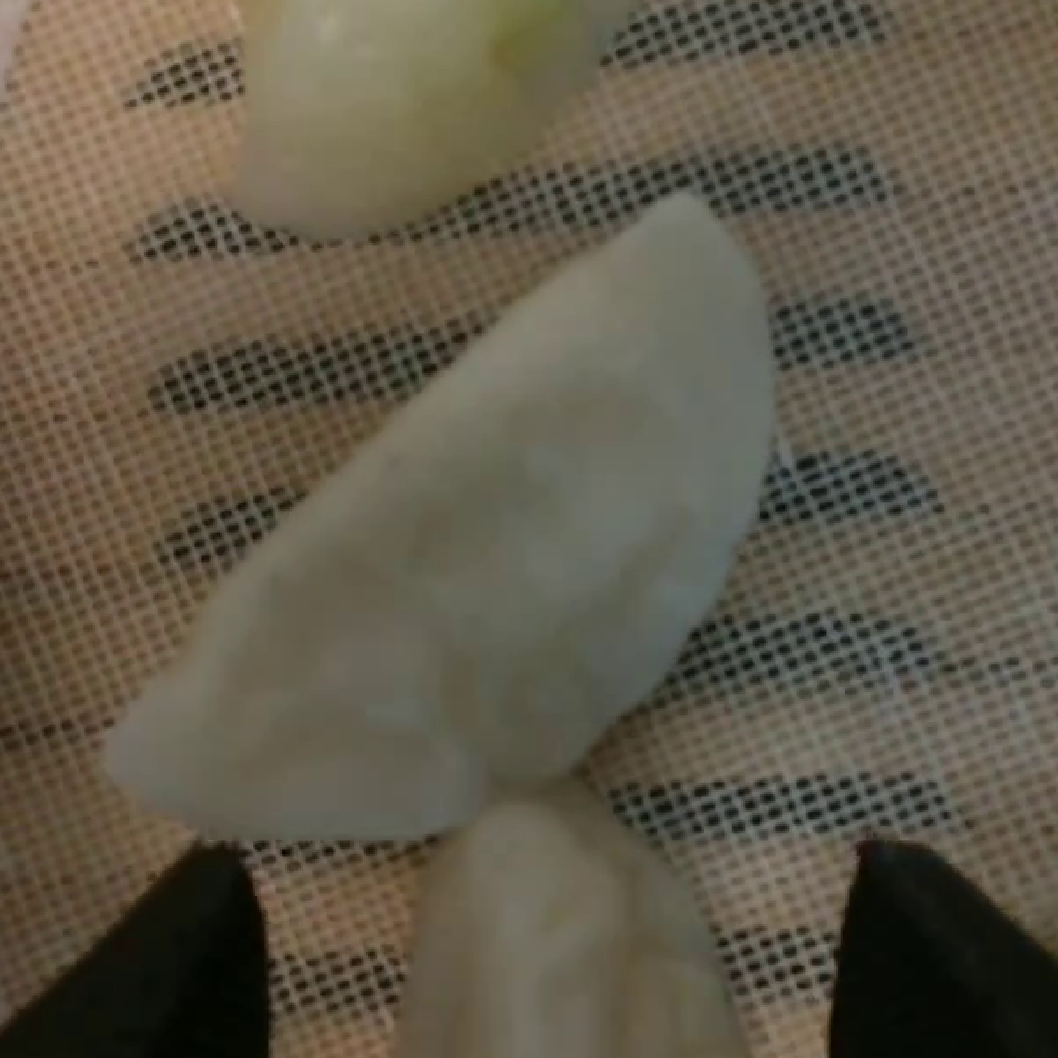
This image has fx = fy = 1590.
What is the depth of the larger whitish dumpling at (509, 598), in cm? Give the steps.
Physical size ≈ 2.9 cm
Edge pixels: (366, 444), (619, 716)
Size in the image = √((619 − 366)² + (716 − 444)²) = 371 px
Distance = focal length × physical size / size in the image = 1590 × 2.9 / 371 = 12.4 cm
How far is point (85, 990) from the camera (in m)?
0.092
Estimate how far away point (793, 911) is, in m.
0.134
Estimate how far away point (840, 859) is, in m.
0.134
